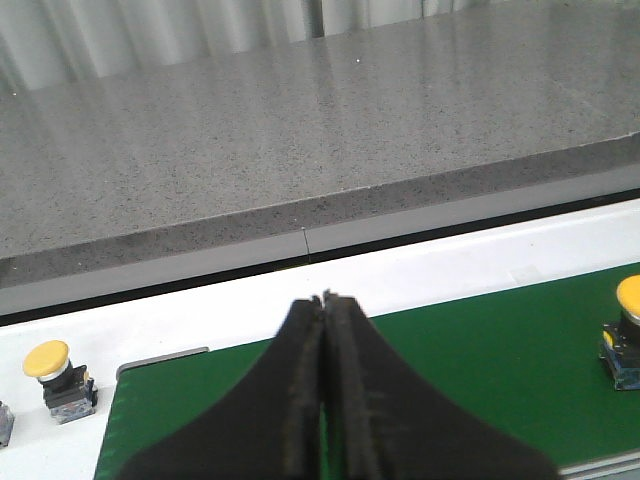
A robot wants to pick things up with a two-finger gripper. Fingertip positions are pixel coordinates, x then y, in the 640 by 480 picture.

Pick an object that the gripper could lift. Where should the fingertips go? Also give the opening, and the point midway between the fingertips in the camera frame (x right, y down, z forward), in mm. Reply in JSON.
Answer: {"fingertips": [[26, 400], [90, 356]], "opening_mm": 61, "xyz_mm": [-240, 147, 454]}

